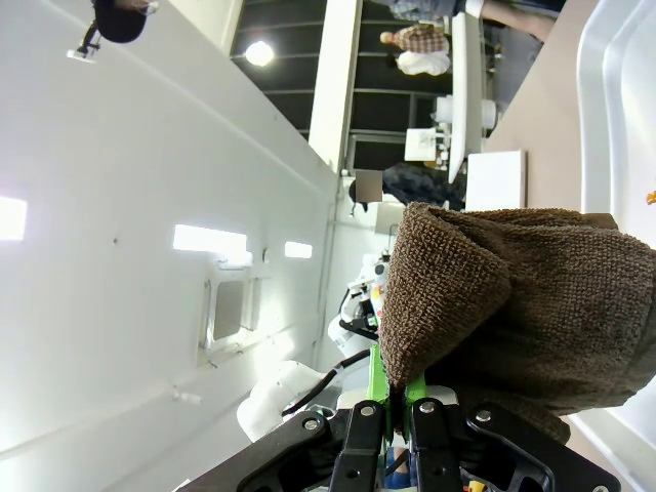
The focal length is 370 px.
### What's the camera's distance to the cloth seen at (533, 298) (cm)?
~11.2 centimeters

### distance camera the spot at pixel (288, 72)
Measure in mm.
~5474 millimeters

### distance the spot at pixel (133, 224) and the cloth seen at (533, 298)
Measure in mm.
~2256 millimeters

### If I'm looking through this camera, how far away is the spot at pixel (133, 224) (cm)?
~201.9 centimeters

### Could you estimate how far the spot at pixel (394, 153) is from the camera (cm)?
~599.3 centimeters

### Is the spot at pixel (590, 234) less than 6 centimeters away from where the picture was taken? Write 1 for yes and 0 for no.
0

